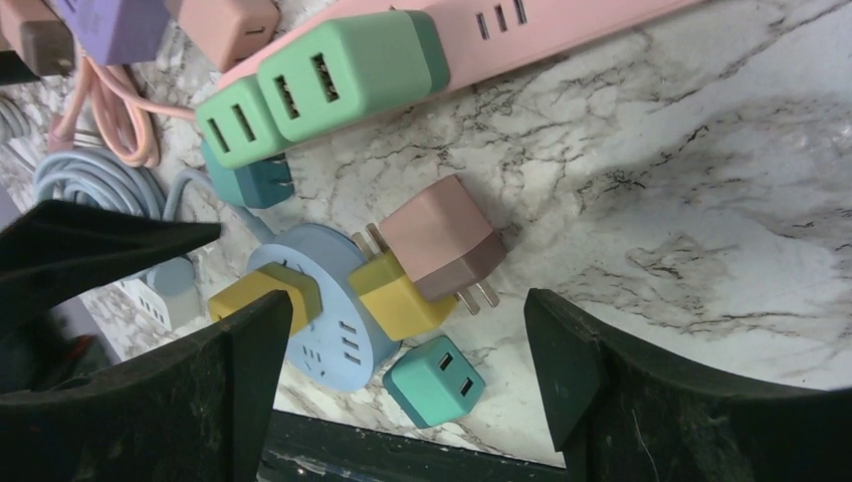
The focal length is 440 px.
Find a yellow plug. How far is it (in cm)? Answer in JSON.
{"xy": [406, 315], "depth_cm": 22.0}
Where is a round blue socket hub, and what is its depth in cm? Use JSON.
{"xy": [339, 350], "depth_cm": 26.4}
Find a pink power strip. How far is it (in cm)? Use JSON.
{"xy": [501, 34], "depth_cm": 13.2}
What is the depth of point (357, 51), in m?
0.114
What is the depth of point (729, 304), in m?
0.158
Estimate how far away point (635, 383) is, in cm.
7.5
